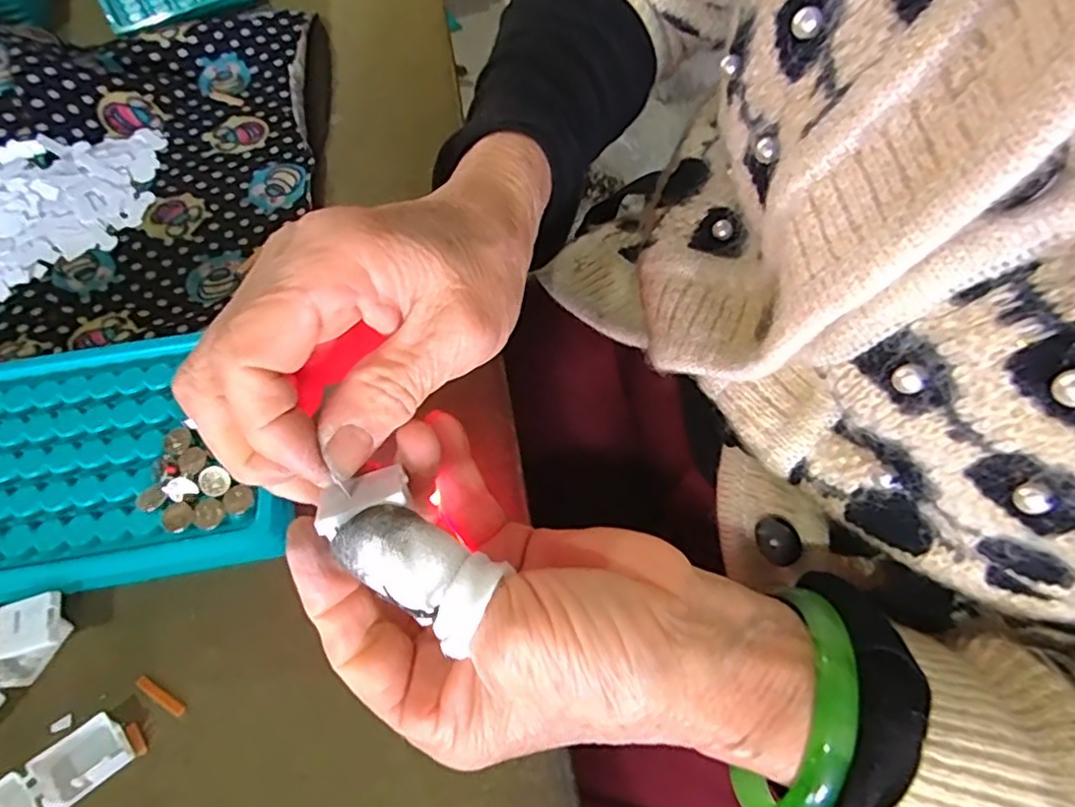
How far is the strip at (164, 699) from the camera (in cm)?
23.4
